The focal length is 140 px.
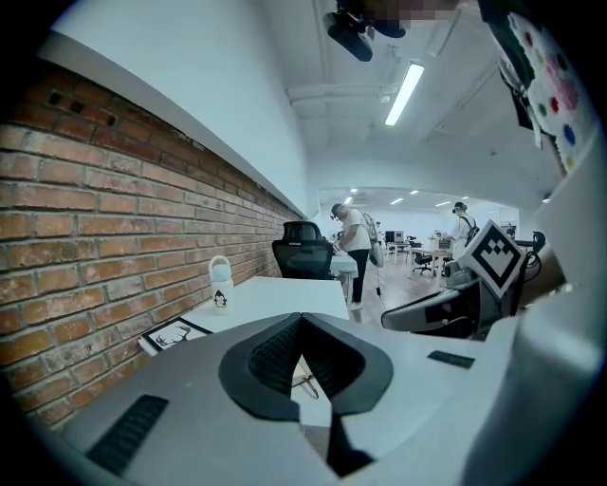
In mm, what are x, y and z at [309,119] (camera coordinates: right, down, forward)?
(189, -2113, 2000)

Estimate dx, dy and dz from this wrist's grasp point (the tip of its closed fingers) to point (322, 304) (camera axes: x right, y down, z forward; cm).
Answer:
(9.6, 21.2, 47.3)

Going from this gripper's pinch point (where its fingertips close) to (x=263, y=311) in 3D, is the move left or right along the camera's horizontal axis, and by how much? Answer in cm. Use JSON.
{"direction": "left", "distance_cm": 14.5}

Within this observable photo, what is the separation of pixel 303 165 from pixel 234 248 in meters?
2.11

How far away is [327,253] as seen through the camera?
1.01m

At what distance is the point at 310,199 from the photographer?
9.815ft

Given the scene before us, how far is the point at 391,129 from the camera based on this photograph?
2133 mm

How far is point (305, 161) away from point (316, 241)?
90.99 inches

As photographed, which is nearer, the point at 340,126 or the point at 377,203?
the point at 340,126

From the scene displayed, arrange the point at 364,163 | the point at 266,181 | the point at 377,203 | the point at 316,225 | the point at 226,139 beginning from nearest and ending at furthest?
the point at 226,139 → the point at 266,181 → the point at 316,225 → the point at 364,163 → the point at 377,203

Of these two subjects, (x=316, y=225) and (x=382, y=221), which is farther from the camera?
(x=382, y=221)

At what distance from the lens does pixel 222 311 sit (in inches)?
18.27

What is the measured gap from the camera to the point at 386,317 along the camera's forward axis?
157mm

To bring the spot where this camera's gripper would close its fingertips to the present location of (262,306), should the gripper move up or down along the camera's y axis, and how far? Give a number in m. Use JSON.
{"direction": "down", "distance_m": 0.213}

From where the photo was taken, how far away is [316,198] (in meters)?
3.00

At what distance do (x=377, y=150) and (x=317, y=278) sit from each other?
3.16m

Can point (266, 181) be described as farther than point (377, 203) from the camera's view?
No

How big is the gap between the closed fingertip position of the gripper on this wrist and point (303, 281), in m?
0.81

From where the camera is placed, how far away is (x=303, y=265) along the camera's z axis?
43.98 inches

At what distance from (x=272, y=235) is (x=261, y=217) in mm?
277

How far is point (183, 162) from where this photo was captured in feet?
1.39

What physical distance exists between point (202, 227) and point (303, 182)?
207.6 centimetres

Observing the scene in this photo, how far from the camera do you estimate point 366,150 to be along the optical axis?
263.7 cm

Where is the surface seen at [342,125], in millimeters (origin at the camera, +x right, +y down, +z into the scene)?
(814, -2153, 2147)

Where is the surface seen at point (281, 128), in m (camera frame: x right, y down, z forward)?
(-0.165, -1.087, 1.150)

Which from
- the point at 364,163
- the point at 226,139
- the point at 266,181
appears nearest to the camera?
the point at 226,139

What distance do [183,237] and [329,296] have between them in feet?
2.23
